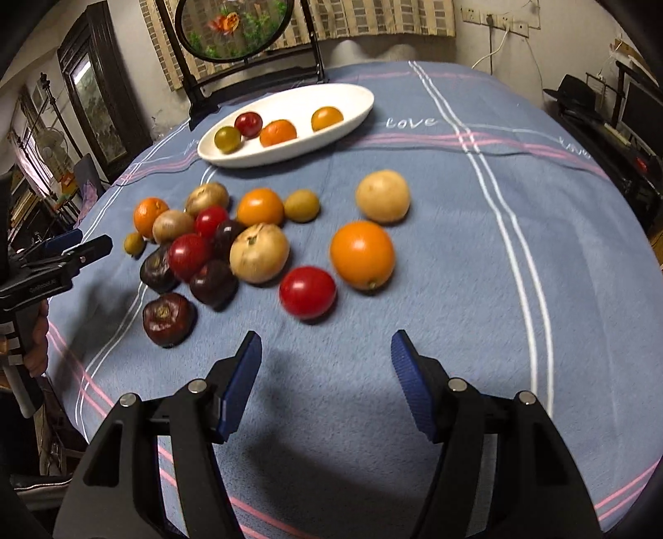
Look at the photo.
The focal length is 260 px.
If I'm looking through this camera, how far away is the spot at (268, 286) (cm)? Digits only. 16.7
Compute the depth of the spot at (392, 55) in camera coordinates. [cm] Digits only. 80.8
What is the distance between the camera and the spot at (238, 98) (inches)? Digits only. 21.4
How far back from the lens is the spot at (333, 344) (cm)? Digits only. 13.5
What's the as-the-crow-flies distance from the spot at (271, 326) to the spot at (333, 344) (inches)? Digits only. 1.6
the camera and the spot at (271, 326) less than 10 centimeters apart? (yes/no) no
